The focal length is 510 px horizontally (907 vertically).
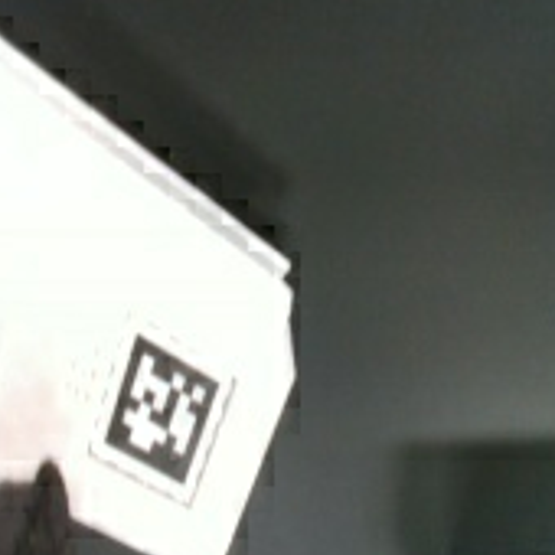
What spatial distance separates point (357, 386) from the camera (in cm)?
14.2

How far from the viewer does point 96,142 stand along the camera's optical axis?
102mm

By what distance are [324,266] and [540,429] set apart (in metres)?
0.077

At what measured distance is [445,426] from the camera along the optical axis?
5.88 inches

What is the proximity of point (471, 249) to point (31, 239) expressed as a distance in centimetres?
10.2

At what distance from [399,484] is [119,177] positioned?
9.7 centimetres

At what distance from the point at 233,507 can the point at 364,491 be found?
0.143 feet

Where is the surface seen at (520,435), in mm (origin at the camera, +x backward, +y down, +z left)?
(-153, 27, -73)

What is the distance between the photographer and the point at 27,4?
0.105 metres

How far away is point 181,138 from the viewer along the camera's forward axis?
11.6 centimetres

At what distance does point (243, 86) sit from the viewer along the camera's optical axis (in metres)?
0.113

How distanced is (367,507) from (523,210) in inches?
2.62

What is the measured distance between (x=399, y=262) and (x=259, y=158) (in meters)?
0.040

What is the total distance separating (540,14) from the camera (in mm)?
113

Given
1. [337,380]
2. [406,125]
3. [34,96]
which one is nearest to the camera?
[34,96]

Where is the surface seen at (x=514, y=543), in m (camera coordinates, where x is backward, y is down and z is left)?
(-0.168, 0.049, -0.078)

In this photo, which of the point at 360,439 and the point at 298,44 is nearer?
the point at 298,44

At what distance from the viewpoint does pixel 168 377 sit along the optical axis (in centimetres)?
11.8

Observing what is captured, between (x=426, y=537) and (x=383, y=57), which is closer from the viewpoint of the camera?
(x=383, y=57)

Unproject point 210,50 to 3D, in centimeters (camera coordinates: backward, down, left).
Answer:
(-11.0, -2.7, 1.4)

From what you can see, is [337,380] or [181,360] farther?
[337,380]

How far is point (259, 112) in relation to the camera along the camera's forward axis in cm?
11.5

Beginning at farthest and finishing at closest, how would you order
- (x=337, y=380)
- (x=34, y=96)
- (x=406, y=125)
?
(x=337, y=380) → (x=406, y=125) → (x=34, y=96)
